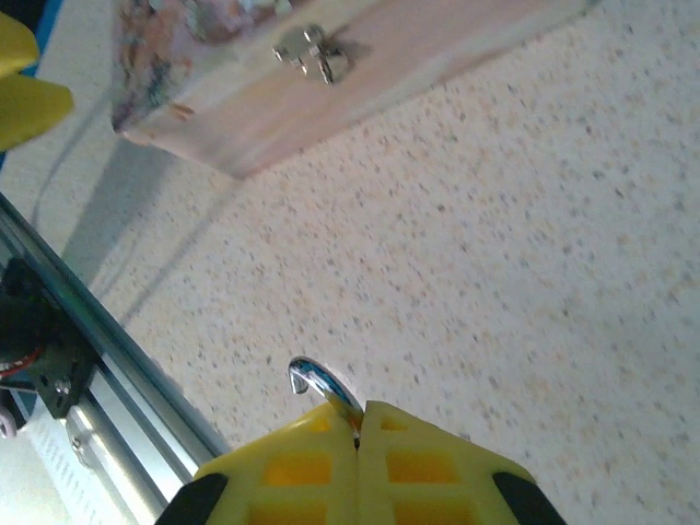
The surface at 43,230 appears at a camera distance of 449 mm.
The surface at 245,323 appears at a camera distance of 278 mm.
The surface at 102,51 appears at a camera distance of 435 mm.
The surface at 608,260 appears at a camera distance of 177 mm.
The surface at 132,76 appears at a camera distance of 229 mm.
The surface at 616,318 appears at a camera distance of 173 mm.
A straight line from the surface at 102,51 to the surface at 245,323 would be 355 mm long.
The segment joining the surface at 283,242 and the surface at 132,76 has a length of 123 mm.
